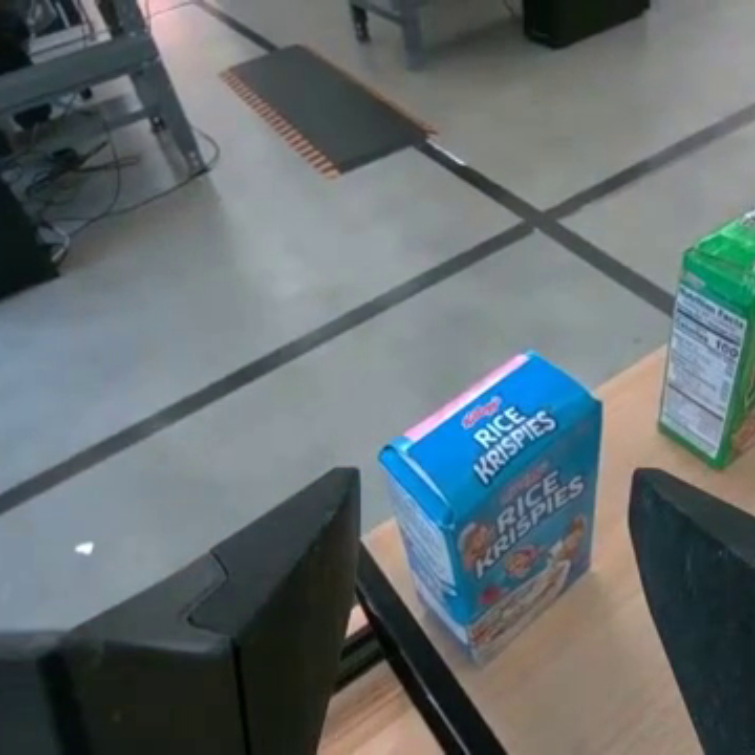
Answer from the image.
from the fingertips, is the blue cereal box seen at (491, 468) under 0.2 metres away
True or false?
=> True
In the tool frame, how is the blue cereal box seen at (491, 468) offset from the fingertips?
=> Right: 0.006 metres, down: 0.047 metres and forward: 0.103 metres
